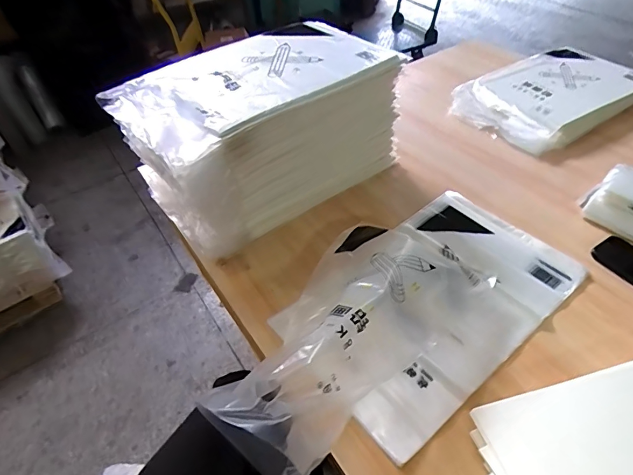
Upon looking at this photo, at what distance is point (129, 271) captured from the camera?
6.157 ft

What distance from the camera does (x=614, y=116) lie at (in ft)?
3.247

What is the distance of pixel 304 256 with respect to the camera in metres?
0.742

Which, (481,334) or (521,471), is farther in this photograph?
(481,334)

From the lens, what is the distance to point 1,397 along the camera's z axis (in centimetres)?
141.6

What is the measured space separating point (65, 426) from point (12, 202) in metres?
0.861

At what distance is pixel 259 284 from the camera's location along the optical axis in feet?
2.395

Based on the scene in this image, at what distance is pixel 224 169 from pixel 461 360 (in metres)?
0.454

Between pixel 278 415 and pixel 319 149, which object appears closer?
pixel 278 415

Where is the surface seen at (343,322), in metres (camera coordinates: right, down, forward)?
(0.030, 0.096, 0.460)

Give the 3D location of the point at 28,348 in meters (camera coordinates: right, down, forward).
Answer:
(-1.104, 0.425, 1.576)

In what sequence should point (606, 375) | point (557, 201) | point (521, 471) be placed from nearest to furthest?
point (521, 471), point (606, 375), point (557, 201)

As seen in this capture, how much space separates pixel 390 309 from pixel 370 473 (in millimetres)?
194

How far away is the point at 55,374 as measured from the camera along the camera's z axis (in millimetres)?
1463

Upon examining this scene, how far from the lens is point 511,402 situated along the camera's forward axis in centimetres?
53.2

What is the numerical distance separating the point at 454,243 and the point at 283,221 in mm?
326

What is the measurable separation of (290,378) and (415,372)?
26.3 centimetres

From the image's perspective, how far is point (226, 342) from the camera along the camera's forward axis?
1582 mm

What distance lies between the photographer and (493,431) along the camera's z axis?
51.1 centimetres

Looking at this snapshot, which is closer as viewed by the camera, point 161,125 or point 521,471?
point 521,471

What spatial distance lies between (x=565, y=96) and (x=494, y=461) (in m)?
0.890

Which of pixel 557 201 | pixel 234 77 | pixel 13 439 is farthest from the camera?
pixel 13 439

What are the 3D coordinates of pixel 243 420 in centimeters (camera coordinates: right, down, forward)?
(-6.7, 16.6, 37.2)
